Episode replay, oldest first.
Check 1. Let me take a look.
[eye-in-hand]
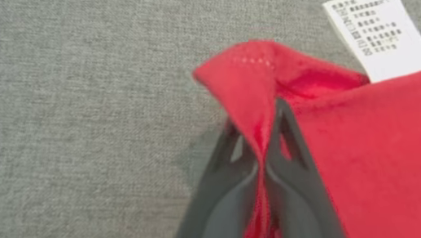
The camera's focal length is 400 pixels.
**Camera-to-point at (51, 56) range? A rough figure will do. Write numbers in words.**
Sixteen centimetres.

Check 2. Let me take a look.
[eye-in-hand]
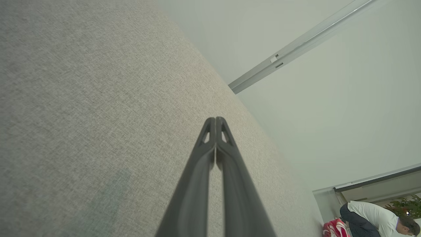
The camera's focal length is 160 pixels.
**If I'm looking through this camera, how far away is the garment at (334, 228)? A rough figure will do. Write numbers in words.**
Forty-four centimetres.

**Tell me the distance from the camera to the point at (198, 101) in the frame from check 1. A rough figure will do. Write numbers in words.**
Sixteen centimetres.

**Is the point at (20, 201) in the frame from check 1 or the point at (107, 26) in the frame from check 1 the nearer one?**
The point at (20, 201) in the frame from check 1.

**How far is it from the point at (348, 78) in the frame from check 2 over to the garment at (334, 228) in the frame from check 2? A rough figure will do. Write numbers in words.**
Fifty-seven centimetres.

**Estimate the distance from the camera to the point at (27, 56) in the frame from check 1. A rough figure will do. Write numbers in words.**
Sixteen centimetres.

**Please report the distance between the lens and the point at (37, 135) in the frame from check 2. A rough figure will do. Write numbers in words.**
Eleven centimetres.

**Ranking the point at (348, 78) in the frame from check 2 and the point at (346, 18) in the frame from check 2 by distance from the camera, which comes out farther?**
The point at (348, 78) in the frame from check 2.

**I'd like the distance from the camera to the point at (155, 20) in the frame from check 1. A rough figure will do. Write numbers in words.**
Seventeen centimetres.

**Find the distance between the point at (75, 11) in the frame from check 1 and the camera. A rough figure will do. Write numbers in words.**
Sixteen centimetres.

